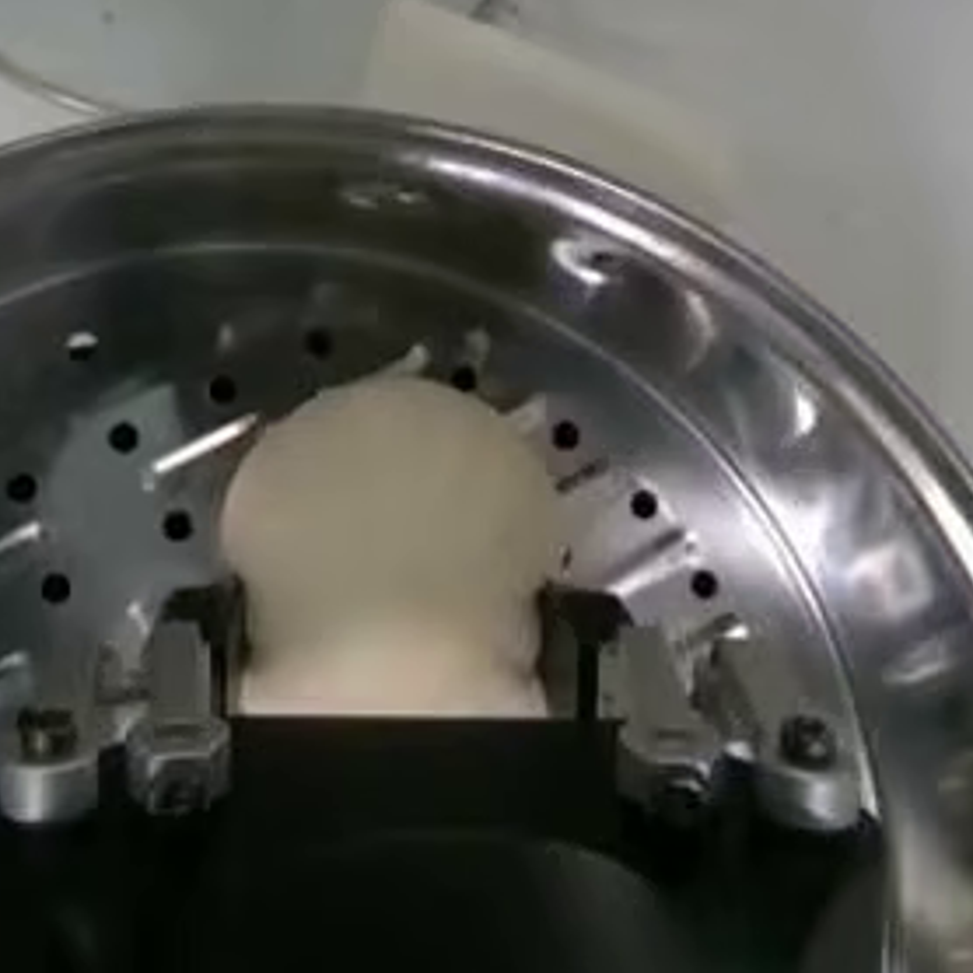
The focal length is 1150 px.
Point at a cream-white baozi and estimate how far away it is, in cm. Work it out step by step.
Position in the image: (386, 530)
Opposite edges: (218, 539), (572, 539)
Span in the image = 572 - 218 = 354 px
True span ~ 7.1 cm
Distance from the camera = focal length * true span / span in the image = 1150 * 7.1 / 354 = 23.1 cm
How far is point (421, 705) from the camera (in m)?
0.211
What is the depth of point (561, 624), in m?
0.209
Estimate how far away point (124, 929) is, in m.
0.127
